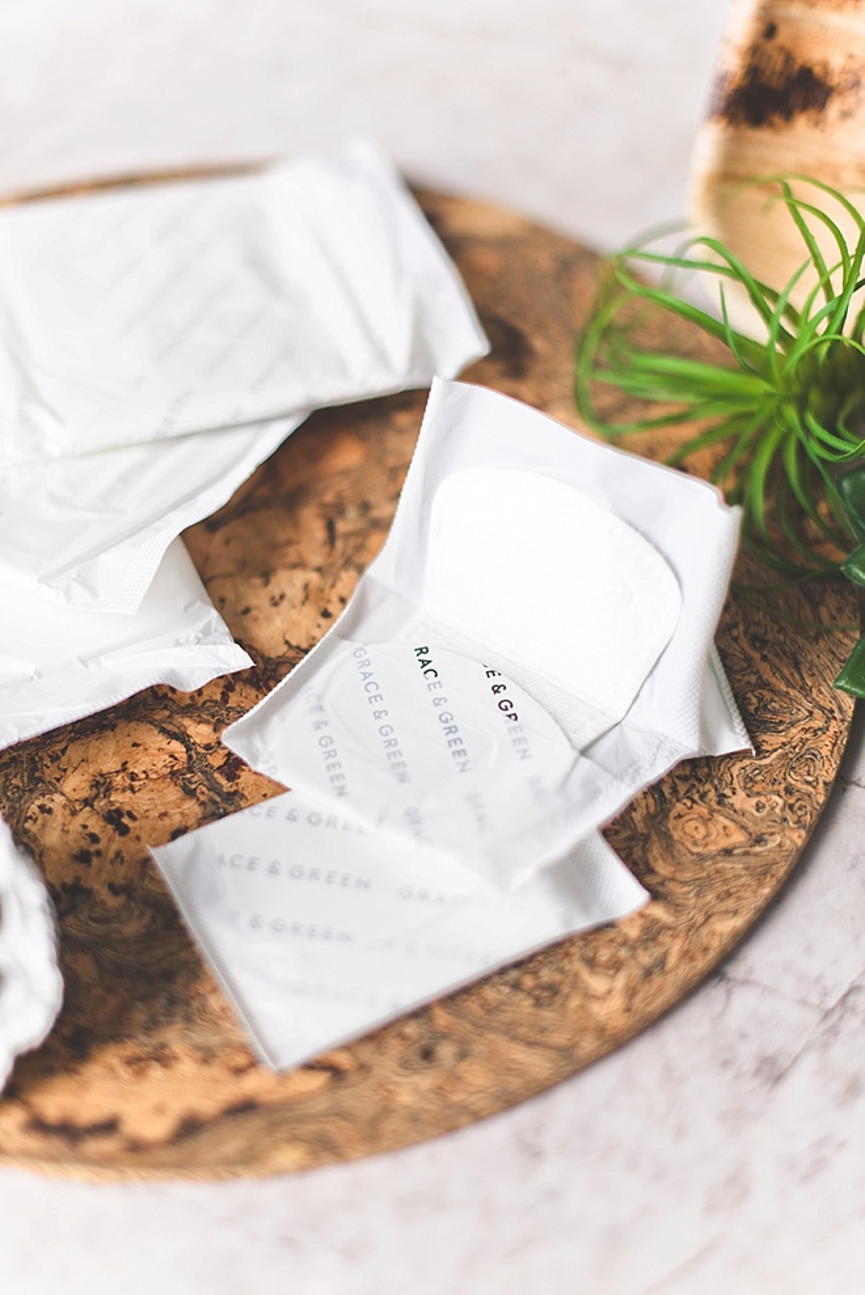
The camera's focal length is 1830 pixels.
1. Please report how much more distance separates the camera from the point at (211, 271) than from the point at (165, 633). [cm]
7.8
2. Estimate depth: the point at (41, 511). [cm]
50.1
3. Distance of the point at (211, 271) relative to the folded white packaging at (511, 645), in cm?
16.8
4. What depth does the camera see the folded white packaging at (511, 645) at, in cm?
47.9
